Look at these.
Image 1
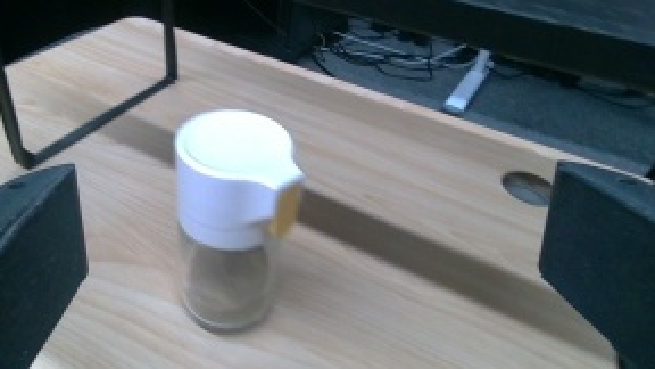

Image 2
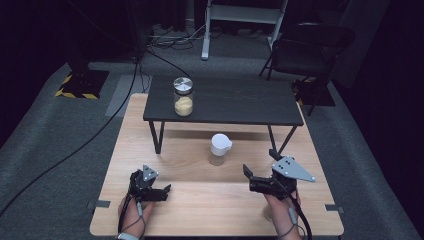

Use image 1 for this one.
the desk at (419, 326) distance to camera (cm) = 30.5
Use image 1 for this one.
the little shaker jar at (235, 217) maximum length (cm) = 12.9
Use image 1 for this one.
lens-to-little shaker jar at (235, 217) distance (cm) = 23.3
